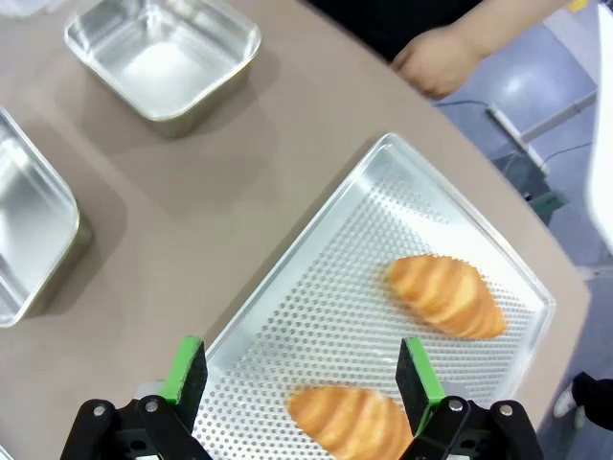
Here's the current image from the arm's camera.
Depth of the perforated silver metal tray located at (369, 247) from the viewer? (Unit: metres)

0.322 metres

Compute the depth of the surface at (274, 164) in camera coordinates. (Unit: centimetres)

31.5 centimetres

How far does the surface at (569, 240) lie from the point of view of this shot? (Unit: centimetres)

155.2 centimetres

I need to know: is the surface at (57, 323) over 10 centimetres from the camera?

Yep

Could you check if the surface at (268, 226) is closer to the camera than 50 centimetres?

Yep

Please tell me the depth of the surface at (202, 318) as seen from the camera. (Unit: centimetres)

27.9 centimetres

